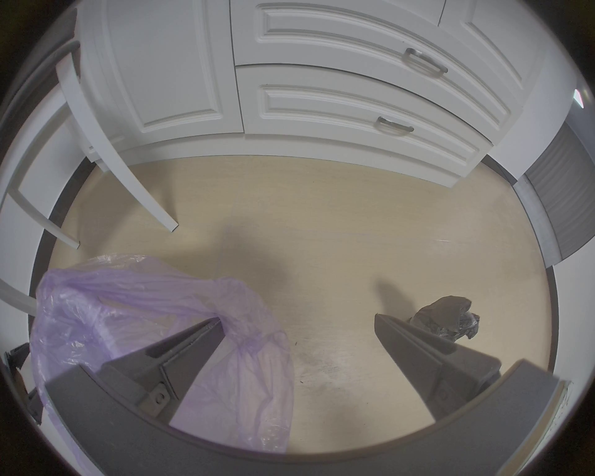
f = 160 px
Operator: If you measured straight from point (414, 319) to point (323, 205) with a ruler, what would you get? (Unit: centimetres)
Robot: 31.1
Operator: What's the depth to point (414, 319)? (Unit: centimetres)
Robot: 22.1
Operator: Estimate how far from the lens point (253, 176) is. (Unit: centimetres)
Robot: 42.3
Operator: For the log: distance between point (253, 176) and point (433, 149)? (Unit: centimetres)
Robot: 55.1
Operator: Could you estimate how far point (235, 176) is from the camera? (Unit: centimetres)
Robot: 42.0
